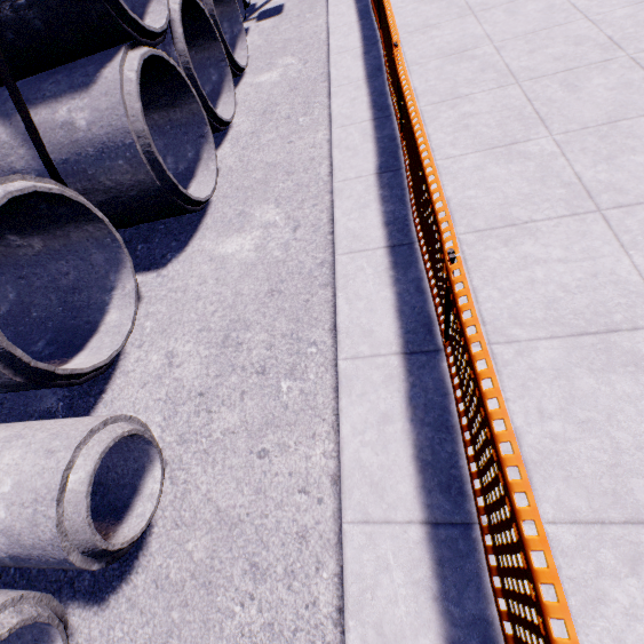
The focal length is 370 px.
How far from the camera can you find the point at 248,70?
24.8 feet

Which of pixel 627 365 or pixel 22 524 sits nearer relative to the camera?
pixel 22 524

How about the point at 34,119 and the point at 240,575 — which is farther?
the point at 34,119

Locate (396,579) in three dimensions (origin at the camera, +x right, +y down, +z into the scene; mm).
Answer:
(461, 1610, 2391)

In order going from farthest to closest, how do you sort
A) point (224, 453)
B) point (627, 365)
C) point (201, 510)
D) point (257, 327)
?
point (257, 327), point (224, 453), point (201, 510), point (627, 365)

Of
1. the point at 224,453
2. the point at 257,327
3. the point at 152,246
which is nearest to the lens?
the point at 224,453

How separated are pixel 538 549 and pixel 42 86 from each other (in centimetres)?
597

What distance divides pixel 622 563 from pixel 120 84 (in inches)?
225

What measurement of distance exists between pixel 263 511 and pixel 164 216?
4.02 m

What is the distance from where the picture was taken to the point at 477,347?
305 cm

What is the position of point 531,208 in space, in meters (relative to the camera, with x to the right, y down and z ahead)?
(2.07, -1.13, 3.66)

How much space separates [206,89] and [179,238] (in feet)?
12.3

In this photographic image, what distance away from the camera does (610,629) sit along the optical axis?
2077mm

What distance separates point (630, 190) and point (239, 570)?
4705mm

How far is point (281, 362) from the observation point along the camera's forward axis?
3.59 meters

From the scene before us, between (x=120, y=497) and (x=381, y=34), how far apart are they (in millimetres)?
7756

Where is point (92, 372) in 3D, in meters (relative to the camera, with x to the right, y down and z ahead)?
(-2.39, 0.52, 3.73)

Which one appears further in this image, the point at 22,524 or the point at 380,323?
the point at 380,323

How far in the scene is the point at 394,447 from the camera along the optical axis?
2.80 meters

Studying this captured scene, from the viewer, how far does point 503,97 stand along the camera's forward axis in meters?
4.70

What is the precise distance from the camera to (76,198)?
3.68 meters

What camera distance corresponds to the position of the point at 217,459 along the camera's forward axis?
322 cm

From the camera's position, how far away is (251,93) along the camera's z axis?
694 centimetres
